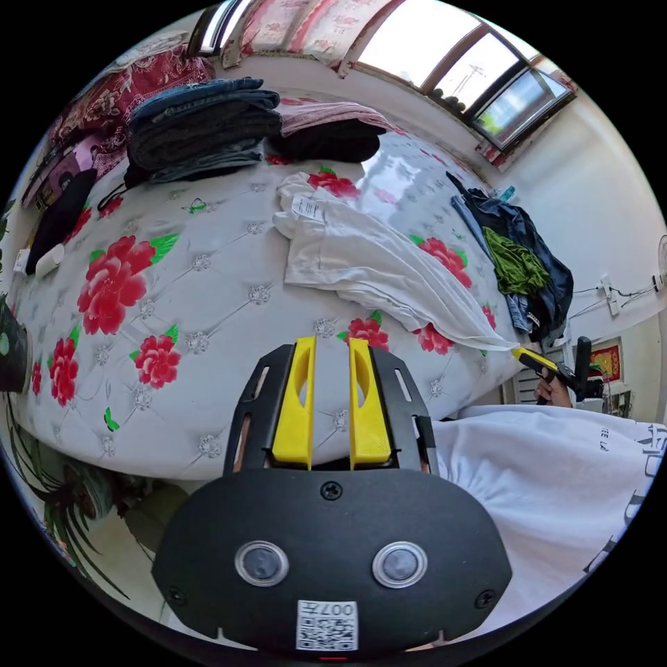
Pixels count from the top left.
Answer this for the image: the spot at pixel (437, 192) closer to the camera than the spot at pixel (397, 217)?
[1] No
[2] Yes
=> 1
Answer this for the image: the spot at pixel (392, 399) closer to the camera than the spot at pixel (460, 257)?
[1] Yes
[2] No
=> 1
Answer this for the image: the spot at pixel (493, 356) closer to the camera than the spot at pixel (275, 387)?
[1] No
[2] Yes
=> 1
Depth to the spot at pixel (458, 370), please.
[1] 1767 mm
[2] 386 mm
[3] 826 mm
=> 2
